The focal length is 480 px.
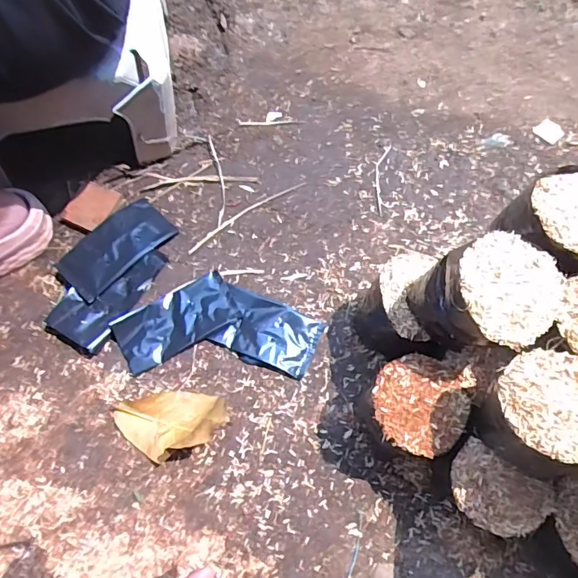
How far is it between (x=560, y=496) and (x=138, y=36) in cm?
64.2

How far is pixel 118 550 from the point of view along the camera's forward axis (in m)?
0.531

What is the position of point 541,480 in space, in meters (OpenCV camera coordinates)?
(0.235, 0.178, 0.447)

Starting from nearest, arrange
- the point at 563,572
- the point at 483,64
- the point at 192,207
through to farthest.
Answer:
the point at 563,572, the point at 192,207, the point at 483,64

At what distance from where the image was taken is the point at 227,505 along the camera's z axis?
54.3 centimetres

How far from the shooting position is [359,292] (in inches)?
24.32

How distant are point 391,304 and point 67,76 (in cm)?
41.8

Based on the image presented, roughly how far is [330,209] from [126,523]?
46.1 cm

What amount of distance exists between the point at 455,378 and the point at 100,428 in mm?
410

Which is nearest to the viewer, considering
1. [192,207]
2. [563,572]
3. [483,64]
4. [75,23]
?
[75,23]

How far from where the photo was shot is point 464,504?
45.5cm

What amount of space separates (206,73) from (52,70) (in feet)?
0.879

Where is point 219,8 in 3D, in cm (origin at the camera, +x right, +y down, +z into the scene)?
(-10.7, -43.0, 73.5)

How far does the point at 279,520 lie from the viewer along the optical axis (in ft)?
1.760

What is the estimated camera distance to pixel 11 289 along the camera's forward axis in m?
0.613

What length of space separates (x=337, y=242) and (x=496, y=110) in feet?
1.040

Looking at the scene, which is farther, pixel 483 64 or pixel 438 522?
pixel 483 64

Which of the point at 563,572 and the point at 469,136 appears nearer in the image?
the point at 563,572

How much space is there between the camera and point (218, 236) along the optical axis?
2.119 ft

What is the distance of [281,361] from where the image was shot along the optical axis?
0.588 m

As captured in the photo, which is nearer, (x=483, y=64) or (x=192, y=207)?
(x=192, y=207)

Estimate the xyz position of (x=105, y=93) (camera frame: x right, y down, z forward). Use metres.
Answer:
(-0.213, -0.226, 0.554)

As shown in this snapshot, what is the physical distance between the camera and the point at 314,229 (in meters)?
0.650
